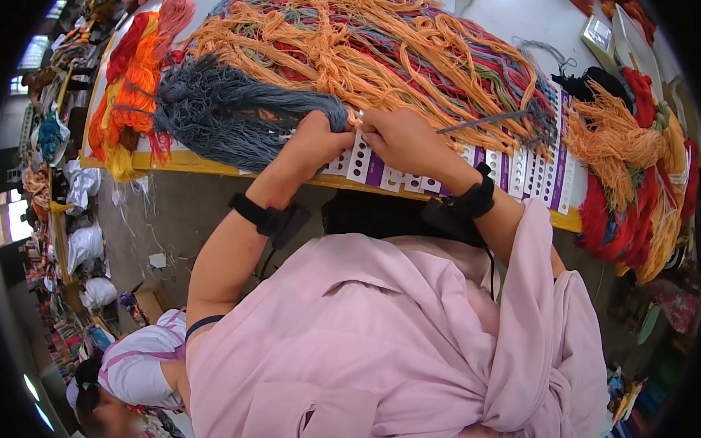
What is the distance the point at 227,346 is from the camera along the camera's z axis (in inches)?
7.75

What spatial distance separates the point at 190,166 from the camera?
41.0 cm

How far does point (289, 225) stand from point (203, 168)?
24.6 cm

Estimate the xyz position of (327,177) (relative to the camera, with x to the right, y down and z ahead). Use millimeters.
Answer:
(-36, -64, 365)

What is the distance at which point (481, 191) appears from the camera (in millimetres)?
242

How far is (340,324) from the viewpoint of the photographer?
203mm

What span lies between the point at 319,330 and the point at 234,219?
0.163 metres

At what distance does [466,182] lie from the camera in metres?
0.249

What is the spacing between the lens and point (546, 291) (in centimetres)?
13.7

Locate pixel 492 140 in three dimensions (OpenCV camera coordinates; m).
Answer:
(0.224, -0.124, 0.316)

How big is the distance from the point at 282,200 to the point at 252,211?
0.126 ft

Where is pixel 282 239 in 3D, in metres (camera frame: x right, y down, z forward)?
(-0.097, 0.029, 0.334)

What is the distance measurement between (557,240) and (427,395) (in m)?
0.438

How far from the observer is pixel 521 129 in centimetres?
29.5

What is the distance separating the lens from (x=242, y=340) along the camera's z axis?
0.210m

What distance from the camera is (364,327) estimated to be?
0.195 meters
